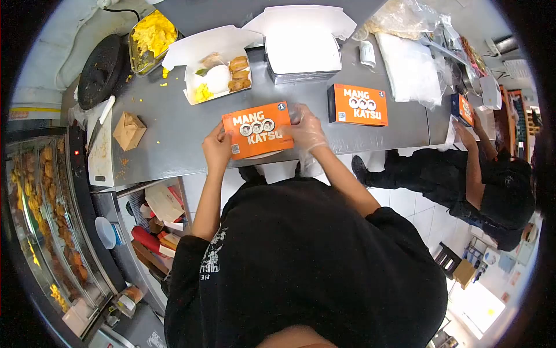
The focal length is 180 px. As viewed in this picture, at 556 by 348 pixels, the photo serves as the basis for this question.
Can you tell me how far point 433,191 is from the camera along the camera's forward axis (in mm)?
661

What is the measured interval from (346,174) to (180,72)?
0.58 metres

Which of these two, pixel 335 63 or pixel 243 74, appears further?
pixel 243 74

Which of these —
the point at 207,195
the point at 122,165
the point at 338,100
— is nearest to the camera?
the point at 207,195

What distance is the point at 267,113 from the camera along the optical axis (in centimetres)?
43.7

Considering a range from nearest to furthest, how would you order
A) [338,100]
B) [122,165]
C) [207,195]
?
[207,195] < [338,100] < [122,165]

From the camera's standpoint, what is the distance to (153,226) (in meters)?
1.22

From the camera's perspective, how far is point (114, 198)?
0.53m

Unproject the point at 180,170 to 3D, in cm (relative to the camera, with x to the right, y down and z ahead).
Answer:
(-31.3, -0.9, 52.3)

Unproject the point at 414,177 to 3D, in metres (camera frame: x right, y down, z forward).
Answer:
(0.804, 0.024, 0.802)

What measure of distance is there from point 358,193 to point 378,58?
0.50 meters

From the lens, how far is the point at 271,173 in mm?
1311

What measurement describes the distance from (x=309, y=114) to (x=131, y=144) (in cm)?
56.4

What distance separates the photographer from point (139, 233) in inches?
45.56

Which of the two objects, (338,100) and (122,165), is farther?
(122,165)

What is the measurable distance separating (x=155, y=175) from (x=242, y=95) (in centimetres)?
40.0

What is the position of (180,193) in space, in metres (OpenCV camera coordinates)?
(-0.743, 0.156, 1.236)

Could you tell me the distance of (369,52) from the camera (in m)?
0.43

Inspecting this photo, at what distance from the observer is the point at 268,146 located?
460mm

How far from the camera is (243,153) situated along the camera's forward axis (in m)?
0.46

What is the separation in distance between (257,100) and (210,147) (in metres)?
0.21

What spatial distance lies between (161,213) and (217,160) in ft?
2.98

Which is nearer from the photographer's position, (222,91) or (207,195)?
(207,195)
